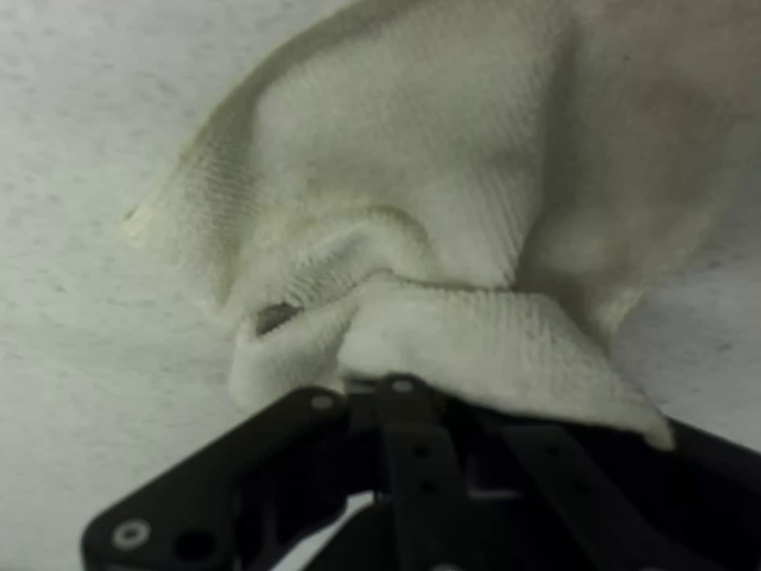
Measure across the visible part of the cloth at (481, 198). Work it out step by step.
Real size ≈ 14.3 cm
Endpoints: (175, 169), (716, 222)
Apparent size = √((716 - 175)² + (222 - 169)²) = 544 px
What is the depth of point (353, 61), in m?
0.136
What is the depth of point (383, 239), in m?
0.153
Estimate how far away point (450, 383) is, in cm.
13.0
